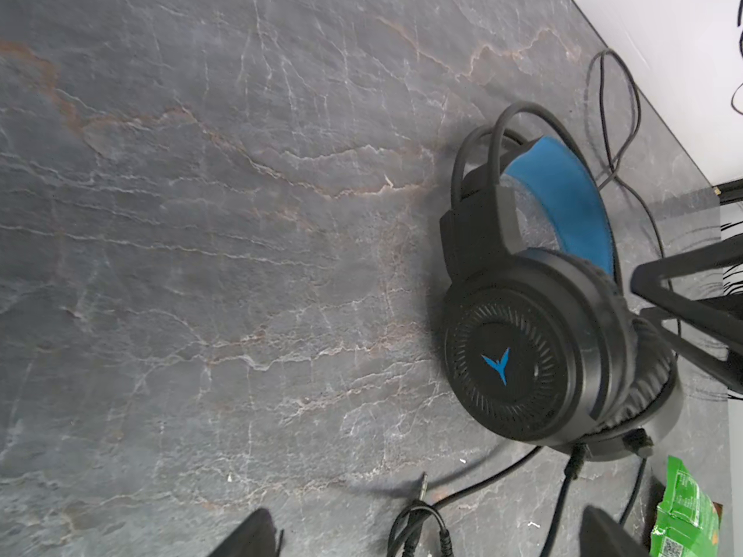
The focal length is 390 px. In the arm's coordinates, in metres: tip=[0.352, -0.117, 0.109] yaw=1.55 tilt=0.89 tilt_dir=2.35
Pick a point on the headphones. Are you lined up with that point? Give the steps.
Headphones: at (559, 367)
Spot straight below the gripper: (271, 450)
Gap right in the picture ≈ 0.097 m
Gap up in the picture ≈ 0.033 m
Picture right, in the arm's axes = (cos(yaw), sin(yaw)) = (cos(1.55), sin(1.55)) = (0.021, 1.000)
Picture up, in the arm's axes = (-sin(yaw), cos(yaw)) = (-1.000, 0.021)
Move = gap right · picture right + gap up · picture up = 0.097 · (0.021, 1.000) + 0.033 · (-1.000, 0.021) = (-0.031, 0.098) m
Target = tip + move = (0.352, -0.117) + (-0.031, 0.098) = (0.321, -0.019) m
Length of the move = √((-0.031)² + 0.098²) = 0.103 m
Lined up (within 0.02 m)? 0.103 ≥ 0.02, so no
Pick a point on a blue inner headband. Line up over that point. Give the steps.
Blue inner headband: at (548, 169)
Spot straight below the gripper: (271, 450)
Gap right in the picture ≈ 0.184 m
Gap up in the picture ≈ 0.166 m
Picture right, in the arm's axes = (cos(yaw), sin(yaw)) = (cos(1.55), sin(1.55)) = (0.021, 1.000)
Picture up, in the arm's axes = (-sin(yaw), cos(yaw)) = (-1.000, 0.021)
Move = gap right · picture right + gap up · picture up = 0.184 · (0.021, 1.000) + 0.166 · (-1.000, 0.021) = (-0.162, 0.187) m
Target = tip + move = (0.352, -0.117) + (-0.162, 0.187) = (0.190, 0.070) m
Length of the move = √((-0.162)² + 0.187²) = 0.247 m
Lined up to begin with (within 0.02 m)? 0.247 ≥ 0.02, so no
